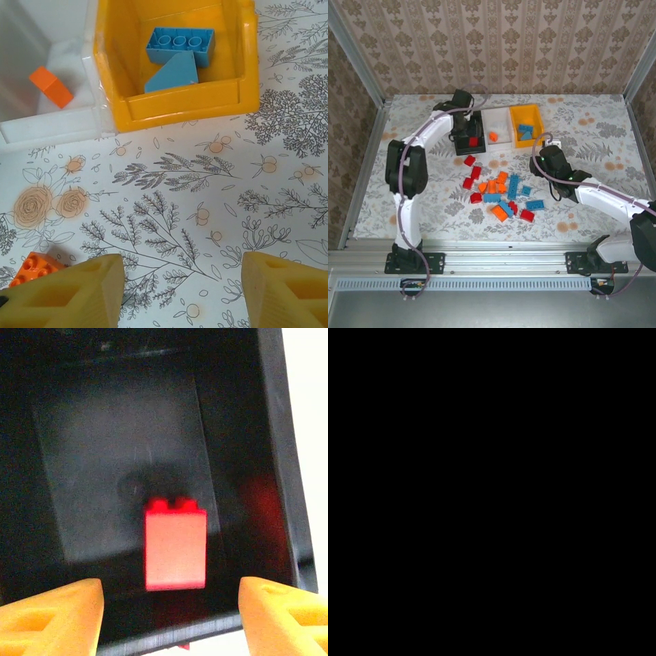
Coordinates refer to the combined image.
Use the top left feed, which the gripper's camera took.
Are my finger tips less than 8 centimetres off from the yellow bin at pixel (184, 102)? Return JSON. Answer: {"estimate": false}
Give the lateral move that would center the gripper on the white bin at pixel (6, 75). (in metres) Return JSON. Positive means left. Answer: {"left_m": 0.172}
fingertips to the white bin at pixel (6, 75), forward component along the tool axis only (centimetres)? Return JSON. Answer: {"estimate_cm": 20.9}
